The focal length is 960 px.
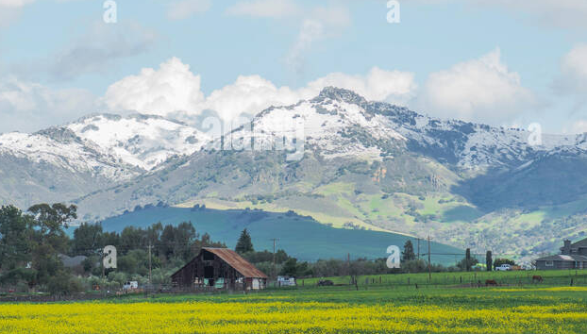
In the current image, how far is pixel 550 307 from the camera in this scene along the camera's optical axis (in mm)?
70165

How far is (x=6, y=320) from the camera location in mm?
65708

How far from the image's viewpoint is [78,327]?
186ft

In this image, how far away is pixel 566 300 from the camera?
7901 centimetres

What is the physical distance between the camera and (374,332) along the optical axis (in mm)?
50743

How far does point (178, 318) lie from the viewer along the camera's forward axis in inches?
2570

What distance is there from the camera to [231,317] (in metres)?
66.1

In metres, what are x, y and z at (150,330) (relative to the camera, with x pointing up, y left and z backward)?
(-9.30, 8.13, -54.21)

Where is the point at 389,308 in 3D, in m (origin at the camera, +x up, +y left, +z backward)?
(-10.59, -7.16, -72.37)

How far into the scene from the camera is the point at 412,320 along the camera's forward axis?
5975 cm

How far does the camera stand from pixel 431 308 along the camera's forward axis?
7124 centimetres

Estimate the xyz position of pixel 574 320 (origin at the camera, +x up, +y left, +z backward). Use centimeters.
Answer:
(-909, -1660, -5758)
